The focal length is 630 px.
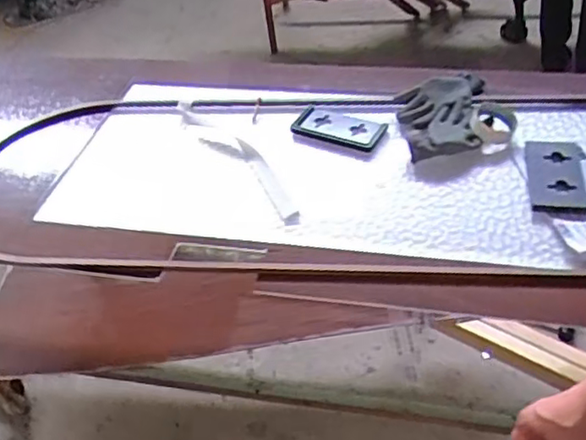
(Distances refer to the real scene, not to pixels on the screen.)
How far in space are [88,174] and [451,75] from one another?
0.78m

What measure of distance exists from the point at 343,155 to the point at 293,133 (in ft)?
0.41

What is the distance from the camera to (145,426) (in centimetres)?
175.2

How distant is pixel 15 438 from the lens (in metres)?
1.74

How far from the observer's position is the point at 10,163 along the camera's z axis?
1359 millimetres

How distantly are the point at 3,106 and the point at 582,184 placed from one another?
125.4cm

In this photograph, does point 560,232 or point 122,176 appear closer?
point 560,232

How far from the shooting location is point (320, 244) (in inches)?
41.40

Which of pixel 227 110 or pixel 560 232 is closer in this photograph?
pixel 560 232

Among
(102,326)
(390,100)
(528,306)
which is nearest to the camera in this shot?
(528,306)

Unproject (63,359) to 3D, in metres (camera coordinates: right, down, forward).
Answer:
(-0.566, 0.344, 1.585)

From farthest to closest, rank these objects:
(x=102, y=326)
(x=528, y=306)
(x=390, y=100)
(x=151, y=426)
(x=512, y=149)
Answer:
1. (x=151, y=426)
2. (x=102, y=326)
3. (x=390, y=100)
4. (x=512, y=149)
5. (x=528, y=306)

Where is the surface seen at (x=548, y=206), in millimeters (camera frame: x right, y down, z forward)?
(426, -23, 1039)

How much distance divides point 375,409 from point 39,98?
1.05 m

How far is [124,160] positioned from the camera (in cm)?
130.2

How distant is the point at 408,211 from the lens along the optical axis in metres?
1.08

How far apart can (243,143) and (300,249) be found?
0.33m

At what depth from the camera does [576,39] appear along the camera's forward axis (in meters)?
2.57

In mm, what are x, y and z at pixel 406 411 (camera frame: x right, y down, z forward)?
(238, 402, 1319)

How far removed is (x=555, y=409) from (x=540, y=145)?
64.7cm

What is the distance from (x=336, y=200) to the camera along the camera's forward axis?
111.4 cm

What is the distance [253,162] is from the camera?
1.24 metres

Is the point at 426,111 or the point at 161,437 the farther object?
the point at 161,437
